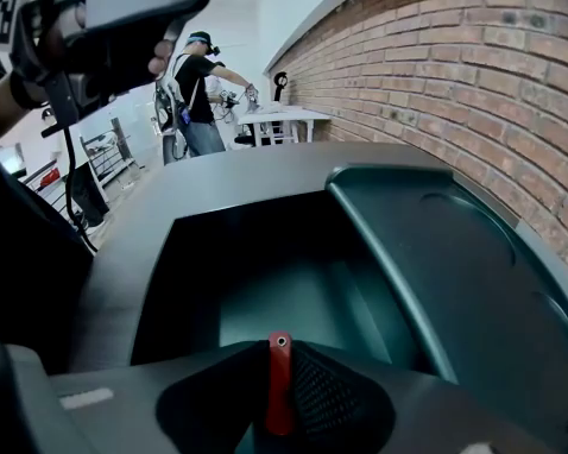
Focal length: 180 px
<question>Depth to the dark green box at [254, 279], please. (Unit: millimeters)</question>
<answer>163 mm</answer>
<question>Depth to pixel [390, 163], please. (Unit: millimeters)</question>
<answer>371 mm</answer>
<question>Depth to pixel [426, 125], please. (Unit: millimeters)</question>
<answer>460 mm</answer>
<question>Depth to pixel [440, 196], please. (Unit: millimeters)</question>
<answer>121 mm</answer>
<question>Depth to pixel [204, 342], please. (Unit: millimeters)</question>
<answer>117 mm</answer>
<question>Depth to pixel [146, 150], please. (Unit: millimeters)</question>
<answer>3639 mm</answer>
